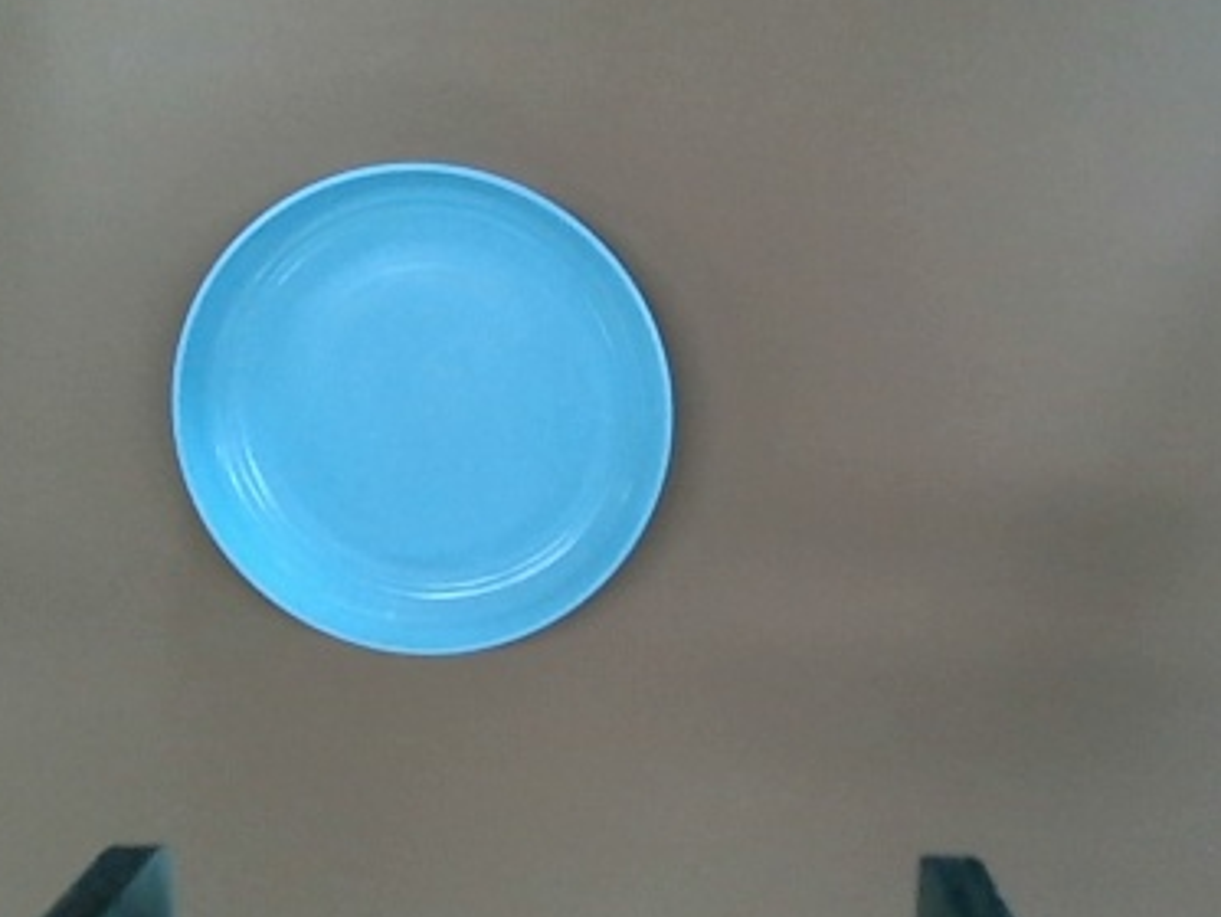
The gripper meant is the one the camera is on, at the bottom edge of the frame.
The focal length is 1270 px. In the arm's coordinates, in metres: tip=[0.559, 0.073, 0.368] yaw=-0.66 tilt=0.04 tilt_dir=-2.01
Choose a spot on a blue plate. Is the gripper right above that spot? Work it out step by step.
Blue plate: at (423, 407)
Going straight down, the gripper lands at: (597, 430)
Error right in the picture ≈ -0.072 m
Error up in the picture ≈ 0.010 m
Picture right, in the arm's axes = (cos(yaw), sin(yaw)) = (cos(-0.66), sin(-0.66)) = (0.790, -0.613)
Picture up, in the arm's axes = (-sin(yaw), cos(yaw)) = (0.613, 0.790)
Move = error right * picture right + error up * picture up = -0.072 * (0.790, -0.613) + 0.010 * (0.613, 0.790) = (-0.051, 0.052) m
New position = tip + move = (0.559, 0.073) + (-0.051, 0.052) = (0.508, 0.125) m
Length of the move = sqrt((-0.051)^2 + 0.052^2) = 0.073 m
Lined up (within 0.02 m)? 0.073 >= 0.02, so no
